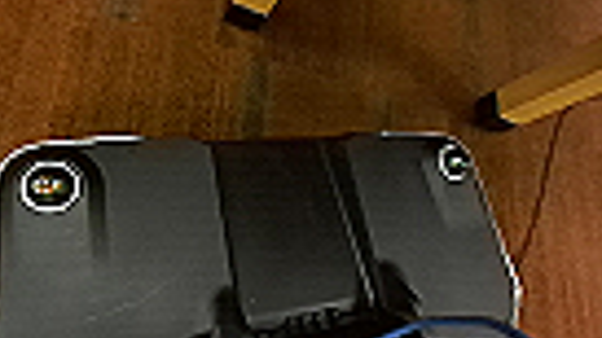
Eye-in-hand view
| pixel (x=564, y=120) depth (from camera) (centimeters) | 124.4 |
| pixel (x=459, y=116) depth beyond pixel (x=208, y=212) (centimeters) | 64.0 |
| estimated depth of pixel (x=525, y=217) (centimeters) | 108.4 |
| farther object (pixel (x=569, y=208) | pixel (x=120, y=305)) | pixel (x=569, y=208) |
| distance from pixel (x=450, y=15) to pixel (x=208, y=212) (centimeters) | 101.9 |
